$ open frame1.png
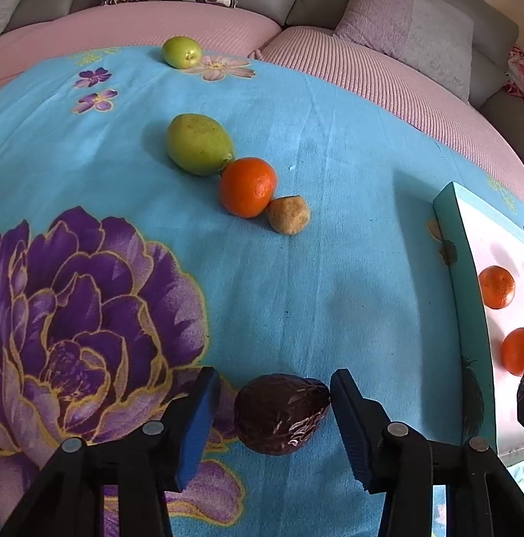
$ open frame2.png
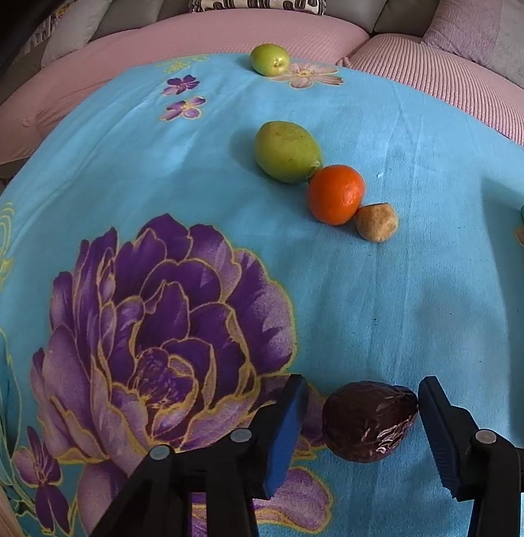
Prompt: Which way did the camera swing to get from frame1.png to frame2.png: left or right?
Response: Left

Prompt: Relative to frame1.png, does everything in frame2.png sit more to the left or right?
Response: Right

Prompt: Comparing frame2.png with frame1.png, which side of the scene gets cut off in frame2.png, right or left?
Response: Right

